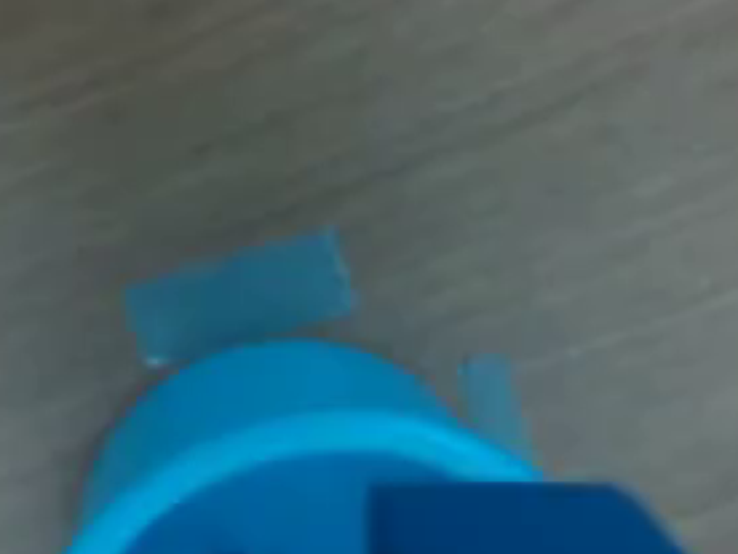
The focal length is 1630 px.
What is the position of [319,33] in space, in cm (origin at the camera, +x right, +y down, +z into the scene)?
(-0.9, -4.7, 31.5)

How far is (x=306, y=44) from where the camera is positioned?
315 millimetres

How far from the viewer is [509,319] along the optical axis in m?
0.333

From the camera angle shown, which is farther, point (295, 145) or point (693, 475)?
point (693, 475)

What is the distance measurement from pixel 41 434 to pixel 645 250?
0.126 metres

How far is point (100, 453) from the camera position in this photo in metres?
0.323

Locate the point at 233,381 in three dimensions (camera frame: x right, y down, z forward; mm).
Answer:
(-24, 19, 298)

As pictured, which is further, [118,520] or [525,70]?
[525,70]

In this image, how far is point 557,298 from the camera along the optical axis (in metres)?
0.334

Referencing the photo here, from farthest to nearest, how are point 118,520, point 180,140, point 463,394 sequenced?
point 463,394, point 180,140, point 118,520

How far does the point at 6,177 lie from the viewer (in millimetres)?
311

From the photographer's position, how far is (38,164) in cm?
31.2

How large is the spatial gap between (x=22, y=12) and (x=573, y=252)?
0.119 meters

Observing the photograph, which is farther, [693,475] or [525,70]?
[693,475]

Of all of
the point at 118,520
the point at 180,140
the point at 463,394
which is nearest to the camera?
the point at 118,520

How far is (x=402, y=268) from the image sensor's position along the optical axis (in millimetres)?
328

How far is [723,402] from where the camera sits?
344 mm

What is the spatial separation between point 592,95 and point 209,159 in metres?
0.076

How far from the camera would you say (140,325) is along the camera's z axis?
0.322 metres

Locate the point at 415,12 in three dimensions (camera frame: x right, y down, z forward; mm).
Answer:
(9, -51, 317)

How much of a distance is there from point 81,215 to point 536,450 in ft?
0.340

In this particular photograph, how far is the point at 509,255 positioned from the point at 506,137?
0.024 meters

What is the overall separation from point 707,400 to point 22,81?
5.95 inches
